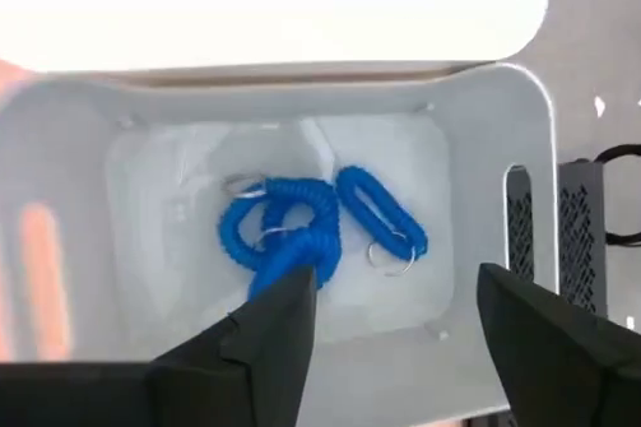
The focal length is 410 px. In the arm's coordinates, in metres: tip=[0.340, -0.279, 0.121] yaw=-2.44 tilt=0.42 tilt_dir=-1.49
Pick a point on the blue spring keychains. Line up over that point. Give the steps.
Blue spring keychains: pixel (309, 233)
Spot straight below the gripper: (330, 246)
Error right in the picture: about -0.010 m
Error up in the picture: about 0.006 m
Picture right, in the arm's axes = (cos(yaw), sin(yaw)) = (cos(-2.44), sin(-2.44)) = (-0.764, -0.645)
Picture up, in the arm's axes = (-sin(yaw), cos(yaw)) = (0.645, -0.764)
Move = error right * picture right + error up * picture up = -0.010 * (-0.764, -0.645) + 0.006 * (0.645, -0.764) = (0.012, 0.002) m
New position = tip + move = (0.340, -0.279) + (0.012, 0.002) = (0.352, -0.277) m
Length of the move = sqrt(0.012^2 + 0.002^2) = 0.012 m
Already lined up (within 0.02 m)? 0.012 < 0.02, so yes
